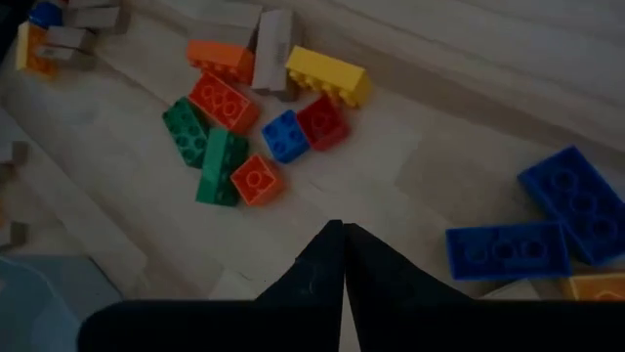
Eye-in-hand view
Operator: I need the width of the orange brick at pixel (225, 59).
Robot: That'd be about 1.1in.
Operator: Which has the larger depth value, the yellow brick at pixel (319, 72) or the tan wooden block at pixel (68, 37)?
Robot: The farther one is the tan wooden block.
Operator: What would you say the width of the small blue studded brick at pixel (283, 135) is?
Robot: Maybe 1.2in.
